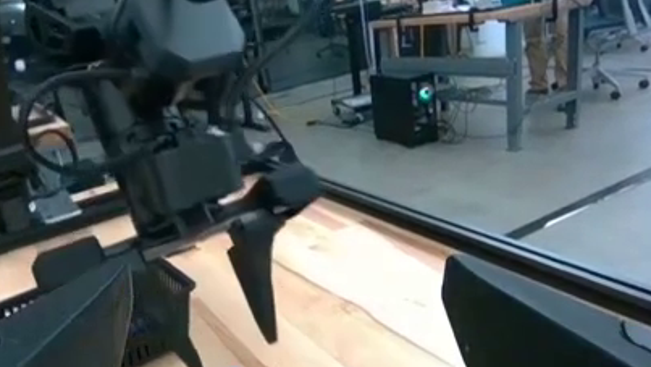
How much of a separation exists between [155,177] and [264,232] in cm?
8.9

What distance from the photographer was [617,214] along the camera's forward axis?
252.6 centimetres

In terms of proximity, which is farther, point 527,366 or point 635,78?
point 635,78

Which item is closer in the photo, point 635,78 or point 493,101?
point 493,101

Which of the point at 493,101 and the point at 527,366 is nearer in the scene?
the point at 527,366

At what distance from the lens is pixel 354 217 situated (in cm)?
63.5

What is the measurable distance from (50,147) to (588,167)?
8.921ft

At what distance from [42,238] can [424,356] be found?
1.768ft

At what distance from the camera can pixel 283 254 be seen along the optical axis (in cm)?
56.1

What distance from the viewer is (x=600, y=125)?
12.157 feet

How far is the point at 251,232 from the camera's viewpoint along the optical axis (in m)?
0.332

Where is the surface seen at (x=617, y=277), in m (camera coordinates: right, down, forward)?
(0.220, 0.072, 0.432)

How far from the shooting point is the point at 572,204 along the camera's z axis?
2.652 metres

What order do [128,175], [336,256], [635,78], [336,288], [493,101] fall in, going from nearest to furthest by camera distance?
[128,175] < [336,288] < [336,256] < [493,101] < [635,78]

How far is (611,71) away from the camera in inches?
181.16

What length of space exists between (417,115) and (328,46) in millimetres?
1857

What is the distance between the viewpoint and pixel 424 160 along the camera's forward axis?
348.3 centimetres

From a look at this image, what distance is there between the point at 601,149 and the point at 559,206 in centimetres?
85.7

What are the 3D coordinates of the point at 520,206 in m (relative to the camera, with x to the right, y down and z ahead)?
(0.929, 0.112, 2.688)

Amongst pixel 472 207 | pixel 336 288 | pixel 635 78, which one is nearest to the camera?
pixel 336 288

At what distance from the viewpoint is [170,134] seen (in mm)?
320

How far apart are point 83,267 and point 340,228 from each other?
36.6 centimetres

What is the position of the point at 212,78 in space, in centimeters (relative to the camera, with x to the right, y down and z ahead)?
(-6.4, -5.9, 29.2)
